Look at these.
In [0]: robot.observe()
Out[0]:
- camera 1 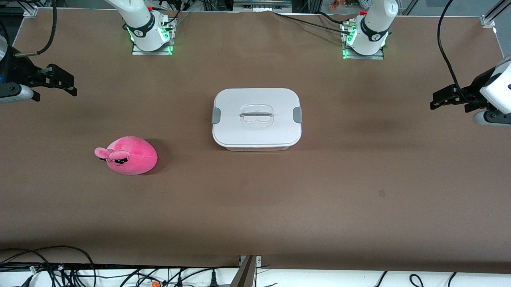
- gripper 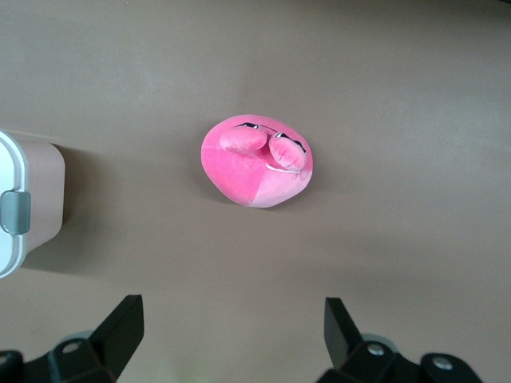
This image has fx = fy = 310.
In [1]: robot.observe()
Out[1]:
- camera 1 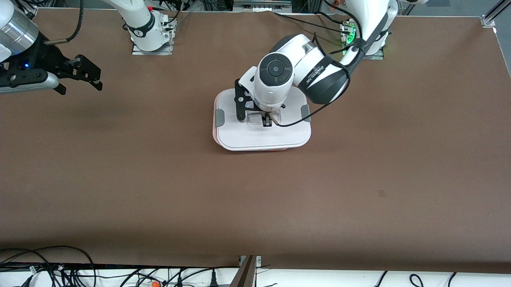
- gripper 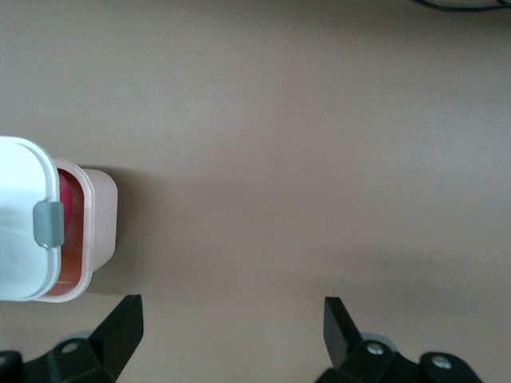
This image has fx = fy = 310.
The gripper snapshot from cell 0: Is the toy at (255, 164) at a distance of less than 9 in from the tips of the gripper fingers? no
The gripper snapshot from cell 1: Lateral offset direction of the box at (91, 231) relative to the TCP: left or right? The side of the gripper that the box at (91, 231) is on is the left.
